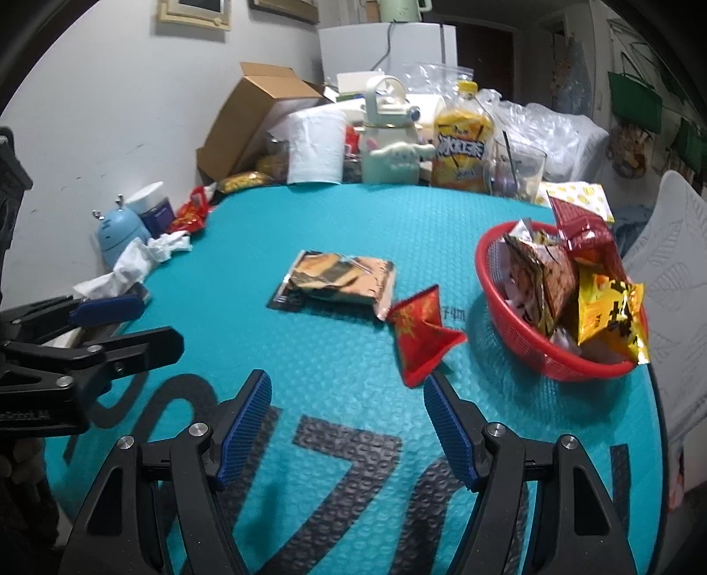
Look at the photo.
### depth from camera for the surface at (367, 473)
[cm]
14.5 cm

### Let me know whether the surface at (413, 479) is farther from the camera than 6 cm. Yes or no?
yes

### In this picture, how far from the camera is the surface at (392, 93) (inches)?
12.9 in

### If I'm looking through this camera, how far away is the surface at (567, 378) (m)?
0.145 m

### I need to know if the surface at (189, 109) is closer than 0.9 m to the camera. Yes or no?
yes

